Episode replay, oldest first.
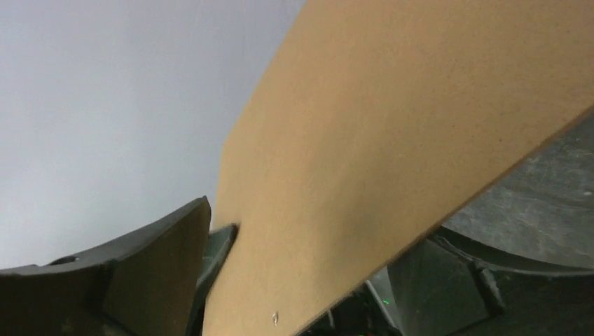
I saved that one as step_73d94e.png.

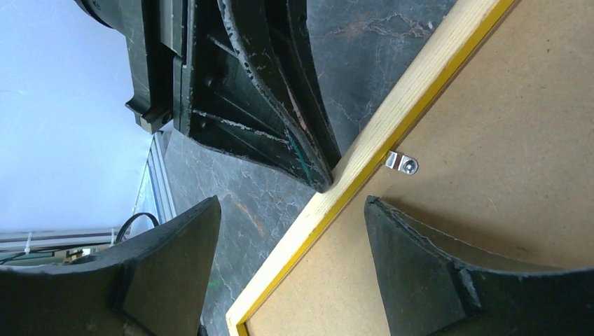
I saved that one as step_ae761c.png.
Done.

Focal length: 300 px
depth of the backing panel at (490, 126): 11 centimeters.
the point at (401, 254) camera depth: 10 centimeters.
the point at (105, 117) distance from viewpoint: 52 centimeters.
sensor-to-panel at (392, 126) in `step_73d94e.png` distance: 13 centimeters.
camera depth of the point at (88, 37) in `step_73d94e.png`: 49 centimeters.
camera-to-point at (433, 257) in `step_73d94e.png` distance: 9 centimeters.
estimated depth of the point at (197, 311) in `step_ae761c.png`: 12 centimeters.
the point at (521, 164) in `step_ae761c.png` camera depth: 11 centimeters.
